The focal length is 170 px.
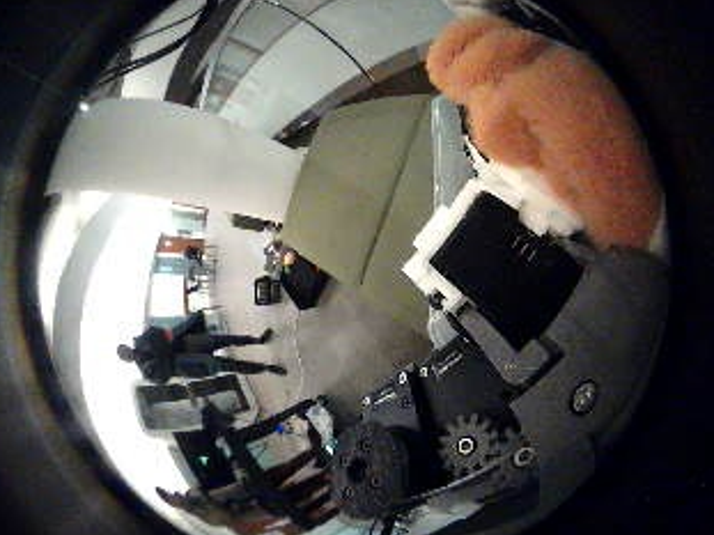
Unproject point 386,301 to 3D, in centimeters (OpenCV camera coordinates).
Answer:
(8.8, 10.2, 50.1)

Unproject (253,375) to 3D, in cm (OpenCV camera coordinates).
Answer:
(-165.8, 176.1, 224.7)

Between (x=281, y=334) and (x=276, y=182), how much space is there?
1.47 metres

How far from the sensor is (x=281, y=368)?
1669 millimetres

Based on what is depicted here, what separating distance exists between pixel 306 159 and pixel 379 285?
2.419 ft

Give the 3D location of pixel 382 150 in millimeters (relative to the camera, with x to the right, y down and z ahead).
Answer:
(88, -399, 515)

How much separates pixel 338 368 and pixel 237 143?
5.287 ft

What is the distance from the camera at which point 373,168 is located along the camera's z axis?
53.7 centimetres

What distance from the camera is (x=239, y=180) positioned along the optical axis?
76.1cm

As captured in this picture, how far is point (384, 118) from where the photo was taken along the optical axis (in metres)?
0.51

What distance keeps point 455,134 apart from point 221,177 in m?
1.02

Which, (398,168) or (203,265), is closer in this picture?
(398,168)

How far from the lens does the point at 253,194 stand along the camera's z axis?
33.62 inches

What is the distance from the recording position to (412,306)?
17.84 inches

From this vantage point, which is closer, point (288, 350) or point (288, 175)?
point (288, 175)

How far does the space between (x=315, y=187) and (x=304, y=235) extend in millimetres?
223

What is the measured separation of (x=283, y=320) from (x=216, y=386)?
254.1cm

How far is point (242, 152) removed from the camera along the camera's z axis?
70.7 cm

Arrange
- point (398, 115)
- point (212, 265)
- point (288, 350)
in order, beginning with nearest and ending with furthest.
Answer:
point (398, 115) → point (288, 350) → point (212, 265)

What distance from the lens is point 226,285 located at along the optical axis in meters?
3.11

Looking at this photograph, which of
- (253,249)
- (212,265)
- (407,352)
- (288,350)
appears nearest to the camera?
(407,352)

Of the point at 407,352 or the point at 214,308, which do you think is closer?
the point at 407,352

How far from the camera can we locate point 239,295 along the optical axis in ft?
8.26
